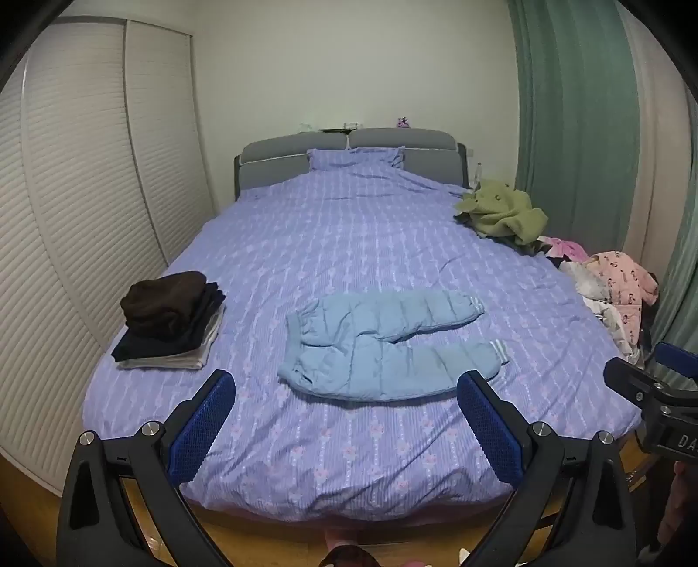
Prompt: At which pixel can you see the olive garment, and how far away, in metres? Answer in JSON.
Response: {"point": [502, 214], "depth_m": 1.00}

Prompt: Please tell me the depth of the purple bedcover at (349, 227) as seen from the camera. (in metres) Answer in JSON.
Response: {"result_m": 1.14}

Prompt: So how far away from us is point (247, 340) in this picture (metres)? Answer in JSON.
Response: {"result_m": 0.67}

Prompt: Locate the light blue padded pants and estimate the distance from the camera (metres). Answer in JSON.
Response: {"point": [384, 345], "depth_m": 0.60}

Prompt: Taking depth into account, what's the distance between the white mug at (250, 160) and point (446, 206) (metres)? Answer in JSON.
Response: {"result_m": null}

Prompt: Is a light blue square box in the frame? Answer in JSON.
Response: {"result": false}

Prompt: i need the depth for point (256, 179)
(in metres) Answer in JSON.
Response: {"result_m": 1.90}

